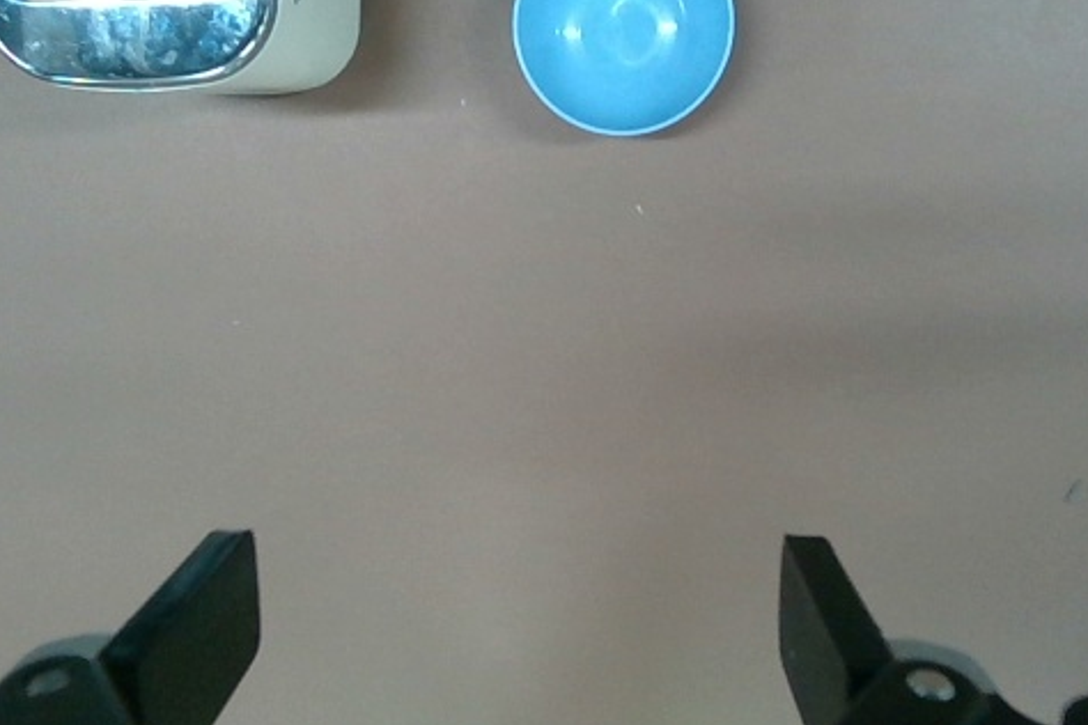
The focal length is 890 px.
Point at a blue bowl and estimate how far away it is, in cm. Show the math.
Pixel: (625, 8)
Endpoints: (515, 22), (733, 22)
Size in pixels = 733 - 515 = 218 px
True size ~ 13.6 cm
Depth = focal length * true size / size in pixels = 890 * 13.6 / 218 = 55.5 cm
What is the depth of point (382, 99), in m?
0.609
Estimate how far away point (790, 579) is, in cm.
14.4
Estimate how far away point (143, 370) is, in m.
0.646
